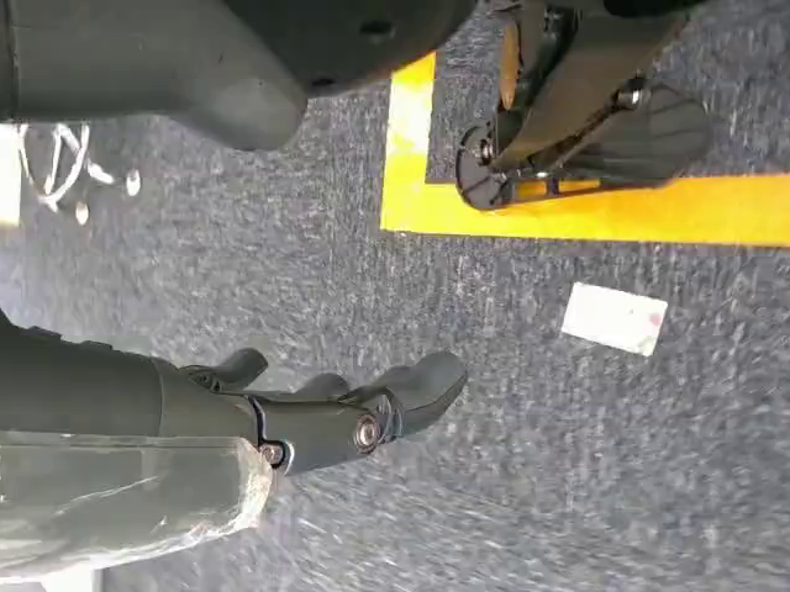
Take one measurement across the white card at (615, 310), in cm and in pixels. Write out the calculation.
Real span ~ 5.5 cm
Edges: (606, 345), (621, 291)
Apparent span = sqrt((621 - 606)**2 + (345 - 291)**2) = 56 px
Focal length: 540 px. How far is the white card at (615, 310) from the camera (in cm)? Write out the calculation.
Distance from the camera = focal length * real span / apparent span = 540 * 5.5 / 56 = 53.0 cm
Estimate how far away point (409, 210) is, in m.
0.66
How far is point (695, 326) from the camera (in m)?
0.48
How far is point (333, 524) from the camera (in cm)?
75.2
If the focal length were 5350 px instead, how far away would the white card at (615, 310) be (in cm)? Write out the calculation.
Distance from the camera = focal length * real span / apparent span = 5350 * 5.5 / 56 = 525.4 cm
